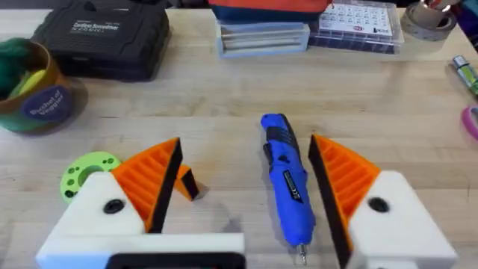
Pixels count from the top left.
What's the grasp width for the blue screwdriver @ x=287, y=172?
4.5 centimetres.

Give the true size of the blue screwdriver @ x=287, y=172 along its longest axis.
21.2 centimetres.

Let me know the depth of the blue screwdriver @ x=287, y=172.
38.5 centimetres.

